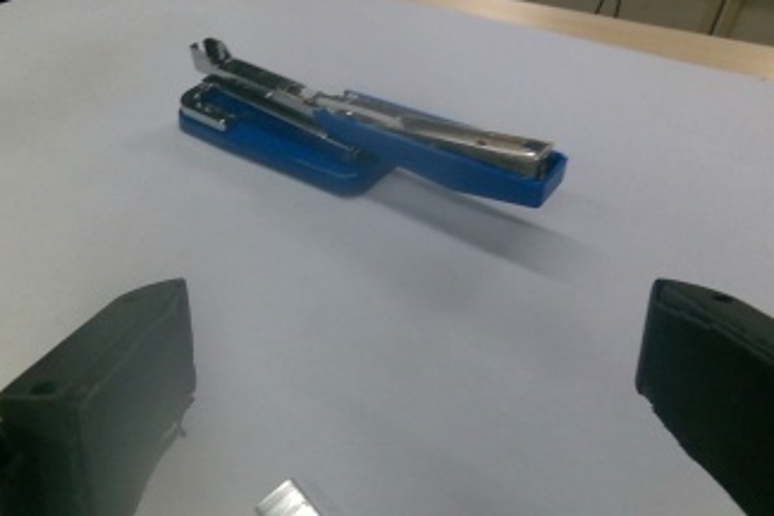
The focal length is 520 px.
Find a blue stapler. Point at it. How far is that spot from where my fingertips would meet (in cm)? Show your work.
Where the fingertips would meet: at (408, 297), depth ≈ 11.2 cm
Blue stapler: at (335, 139), depth ≈ 24.4 cm
Forward = object depth − fingertip depth = 24.4 − 11.2 = 13.2 cm
Right of the fingertips ≈ -2.4 cm
Down from the fingertips ≈ -6.6 cm
Distance = √(forward² + right² + down²) = √(13.2² + (-2.4)² + (-6.6)²) = 15.0 cm
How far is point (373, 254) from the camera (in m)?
0.217
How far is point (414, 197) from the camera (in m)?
0.241
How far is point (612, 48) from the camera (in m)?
0.334
